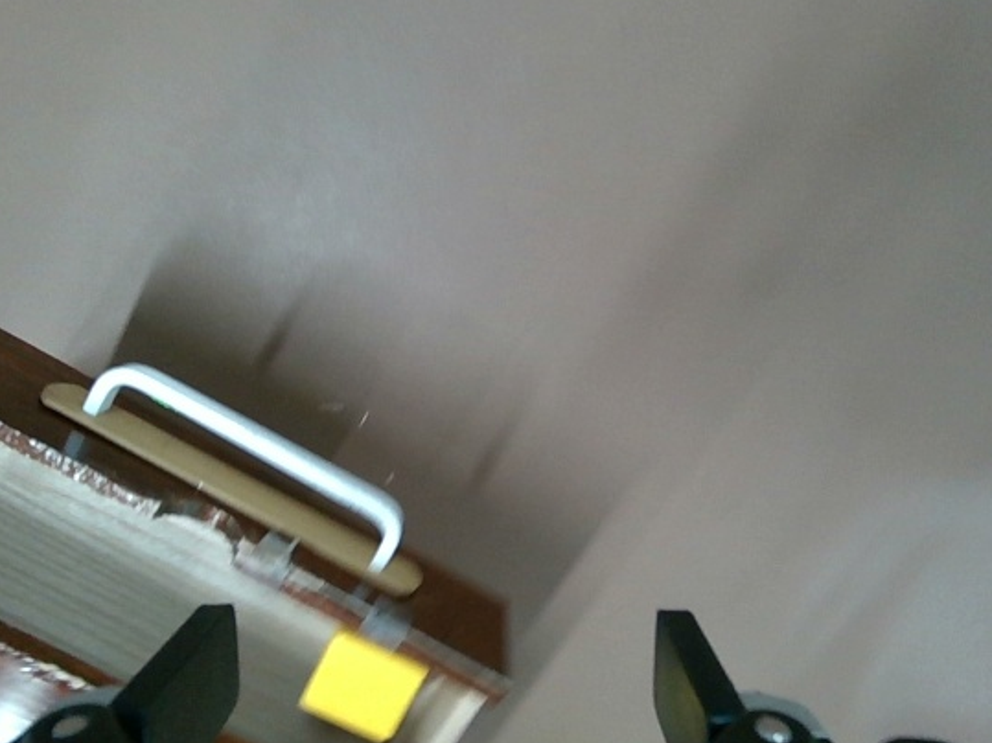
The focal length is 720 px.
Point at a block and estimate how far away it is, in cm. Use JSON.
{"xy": [369, 685], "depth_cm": 35.8}
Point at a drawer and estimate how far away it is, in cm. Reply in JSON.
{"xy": [74, 534], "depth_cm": 39.6}
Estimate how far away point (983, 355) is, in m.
0.479
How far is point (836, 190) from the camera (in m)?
0.454
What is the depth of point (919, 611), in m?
0.531
